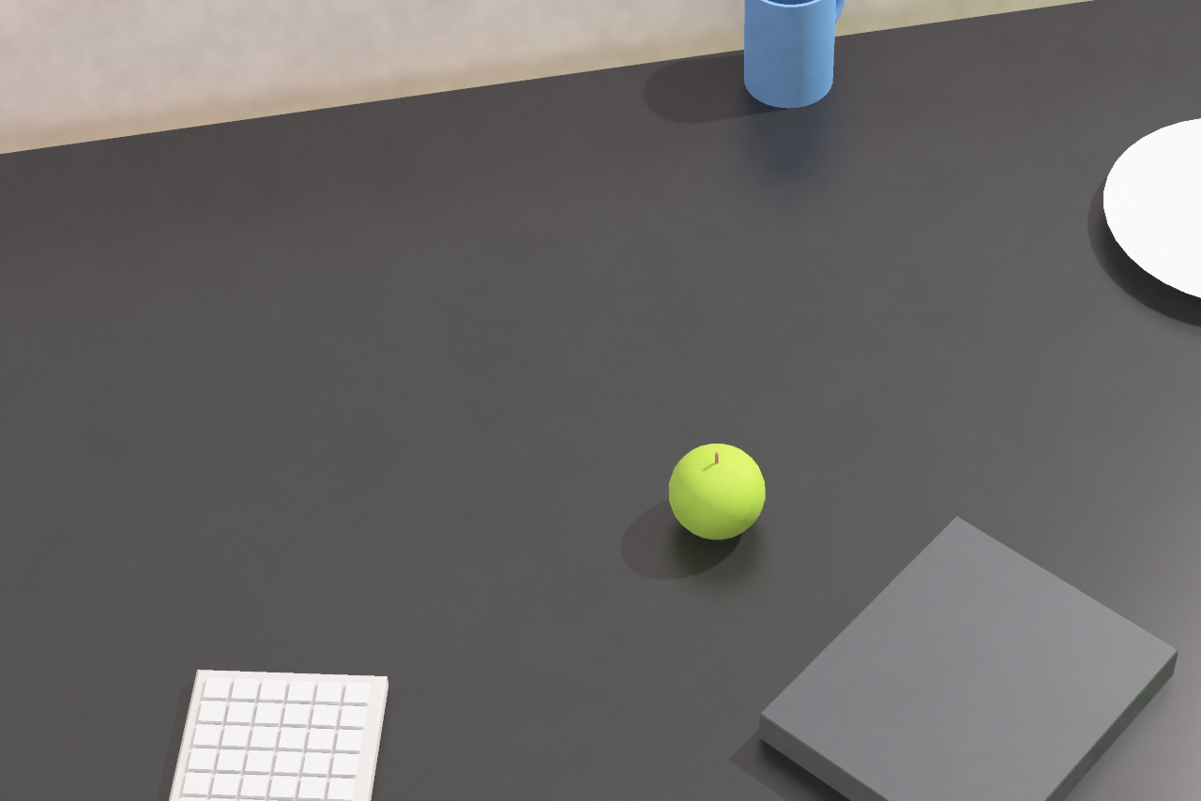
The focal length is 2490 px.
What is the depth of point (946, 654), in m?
1.656
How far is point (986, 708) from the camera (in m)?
1.625
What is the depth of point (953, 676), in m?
1.643
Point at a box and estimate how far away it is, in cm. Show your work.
Position in the image: (968, 683)
Edge pixels: (868, 605), (1074, 786)
Size in pixels = √((1074 - 868)² + (786 - 605)²) = 274 px
Physical size ≈ 18.4 cm
Depth = focal length × physical size / size in pixels = 2490 × 18.4 / 274 = 167.2 cm
